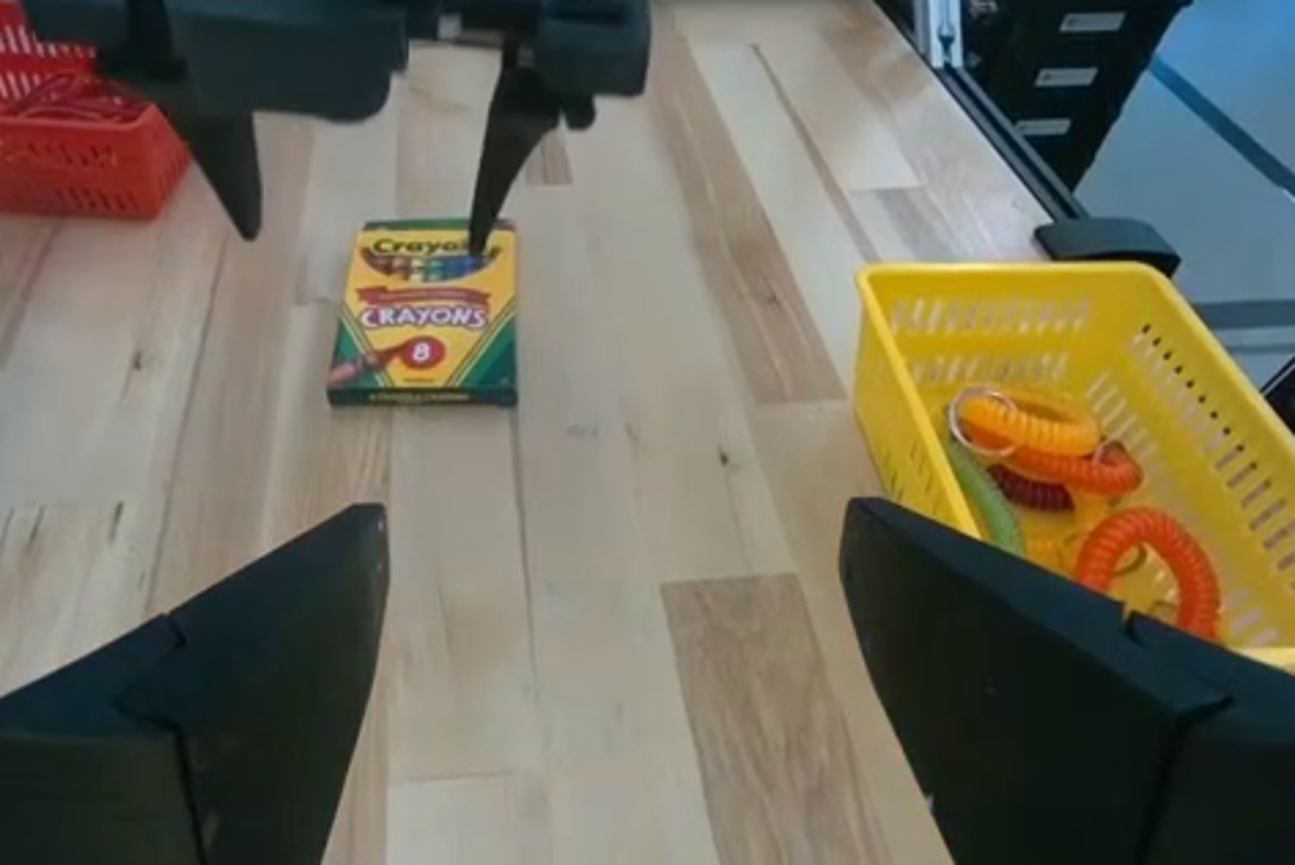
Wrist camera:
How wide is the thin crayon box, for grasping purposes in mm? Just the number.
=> 71
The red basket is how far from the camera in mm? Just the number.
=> 394
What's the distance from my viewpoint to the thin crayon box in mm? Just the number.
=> 365
